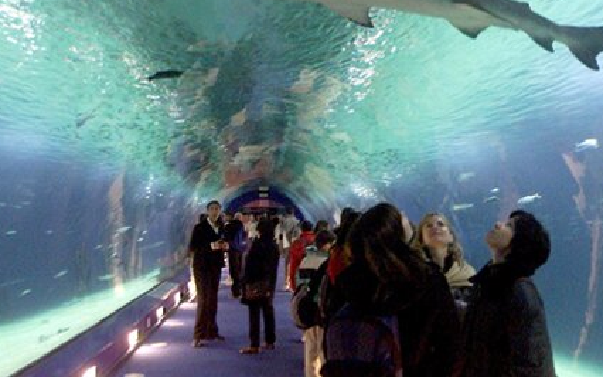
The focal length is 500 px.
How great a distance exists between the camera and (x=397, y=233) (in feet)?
6.77

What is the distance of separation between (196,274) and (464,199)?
2054 centimetres

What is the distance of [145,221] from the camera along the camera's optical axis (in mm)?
20451

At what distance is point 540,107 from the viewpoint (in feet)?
44.7

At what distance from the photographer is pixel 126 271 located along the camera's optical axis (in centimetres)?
2078

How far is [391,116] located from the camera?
39.3 feet

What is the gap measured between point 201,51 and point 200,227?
8.55 feet

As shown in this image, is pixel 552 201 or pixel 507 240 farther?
pixel 552 201

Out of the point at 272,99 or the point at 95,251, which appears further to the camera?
the point at 95,251

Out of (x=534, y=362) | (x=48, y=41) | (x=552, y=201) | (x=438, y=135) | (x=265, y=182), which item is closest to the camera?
(x=534, y=362)

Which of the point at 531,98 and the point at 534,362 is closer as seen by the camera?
the point at 534,362

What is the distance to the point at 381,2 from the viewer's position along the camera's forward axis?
347 cm

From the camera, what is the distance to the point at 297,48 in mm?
7430

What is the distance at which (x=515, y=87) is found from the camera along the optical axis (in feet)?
36.9

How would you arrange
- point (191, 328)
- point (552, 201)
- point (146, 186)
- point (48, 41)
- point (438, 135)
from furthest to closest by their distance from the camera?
point (552, 201), point (146, 186), point (438, 135), point (191, 328), point (48, 41)

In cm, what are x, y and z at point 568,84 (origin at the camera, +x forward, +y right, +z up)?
(1144, 633, 247)

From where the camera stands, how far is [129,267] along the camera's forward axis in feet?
68.4

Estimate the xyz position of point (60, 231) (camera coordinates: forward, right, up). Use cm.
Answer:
(1769, -831, -147)

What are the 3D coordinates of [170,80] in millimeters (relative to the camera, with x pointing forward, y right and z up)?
(8720, -2272, 1894)

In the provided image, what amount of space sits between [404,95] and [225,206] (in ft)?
103

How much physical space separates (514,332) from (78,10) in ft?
18.7

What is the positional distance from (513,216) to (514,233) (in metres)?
0.19

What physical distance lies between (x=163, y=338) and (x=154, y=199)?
495 inches
